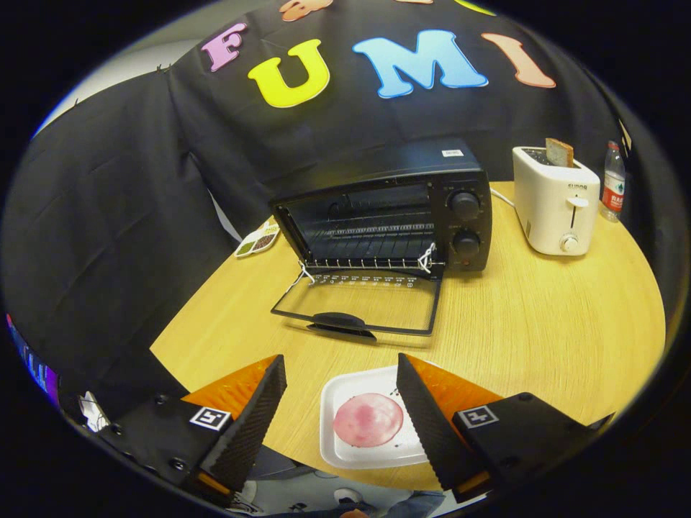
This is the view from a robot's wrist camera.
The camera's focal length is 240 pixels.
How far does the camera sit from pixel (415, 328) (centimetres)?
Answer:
Roughly 29.1 cm from the viewpoint.
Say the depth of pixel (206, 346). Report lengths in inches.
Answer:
Looks like 15.5 in.
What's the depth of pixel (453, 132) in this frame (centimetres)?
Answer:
I'd say 55.3 cm.
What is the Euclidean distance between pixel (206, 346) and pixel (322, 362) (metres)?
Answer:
Approximately 0.275 m.
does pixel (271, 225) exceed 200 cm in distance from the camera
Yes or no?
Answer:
no
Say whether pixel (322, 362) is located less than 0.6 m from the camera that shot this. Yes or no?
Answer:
yes
